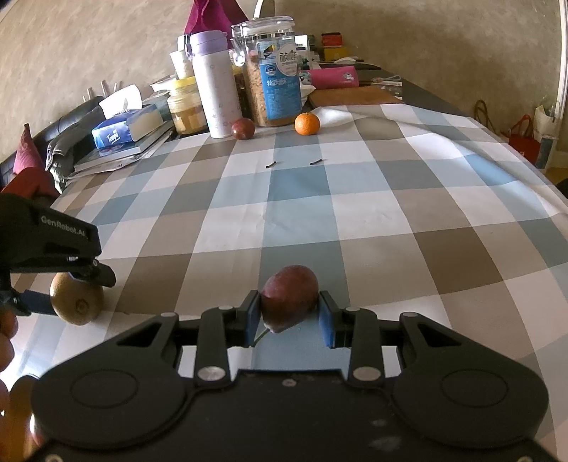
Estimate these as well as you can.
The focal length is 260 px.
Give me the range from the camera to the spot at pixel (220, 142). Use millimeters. Approximately 419 mm.
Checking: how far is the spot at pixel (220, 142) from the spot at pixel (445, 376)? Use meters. Approximately 0.442 m.
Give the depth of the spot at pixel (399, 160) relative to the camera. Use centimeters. Approximately 30.3 cm.
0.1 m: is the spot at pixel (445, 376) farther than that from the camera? Nope.
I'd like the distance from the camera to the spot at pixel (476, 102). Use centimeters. Approximately 133.1 cm.
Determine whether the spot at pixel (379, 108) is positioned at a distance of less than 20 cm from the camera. Nope.
